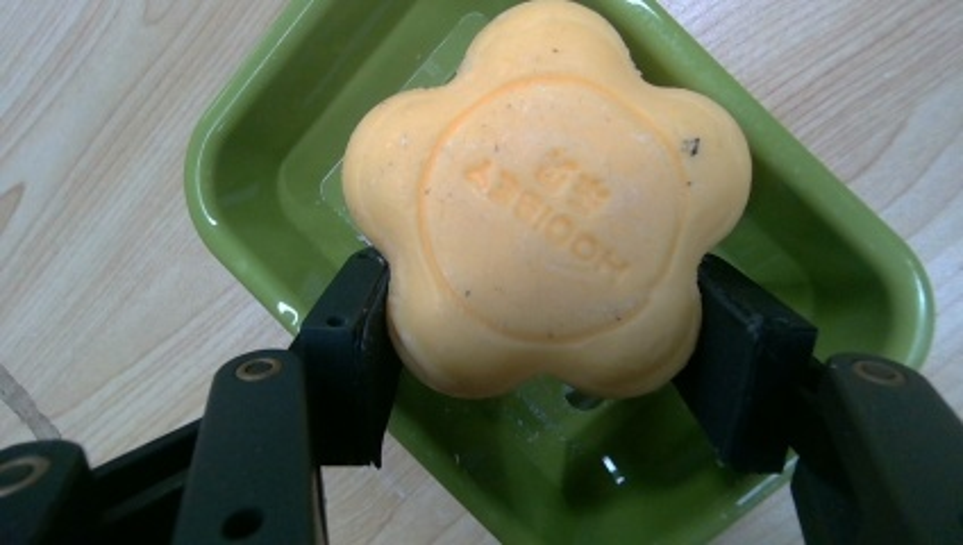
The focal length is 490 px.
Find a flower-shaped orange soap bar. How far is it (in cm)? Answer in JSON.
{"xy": [546, 175], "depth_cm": 6.5}
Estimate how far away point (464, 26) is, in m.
0.113
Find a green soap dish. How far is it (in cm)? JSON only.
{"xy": [566, 475], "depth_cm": 11.9}
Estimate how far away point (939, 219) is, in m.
0.112
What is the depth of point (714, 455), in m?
0.104
